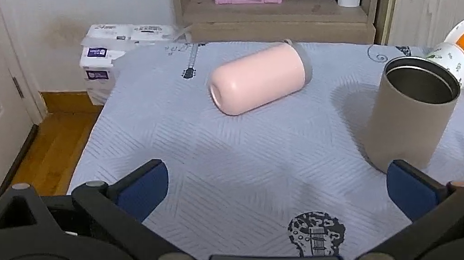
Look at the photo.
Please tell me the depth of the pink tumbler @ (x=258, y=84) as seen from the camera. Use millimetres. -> Looks like 395 millimetres.
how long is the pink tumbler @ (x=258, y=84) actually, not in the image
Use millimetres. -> 127 millimetres.
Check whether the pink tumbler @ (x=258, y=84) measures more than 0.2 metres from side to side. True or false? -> False
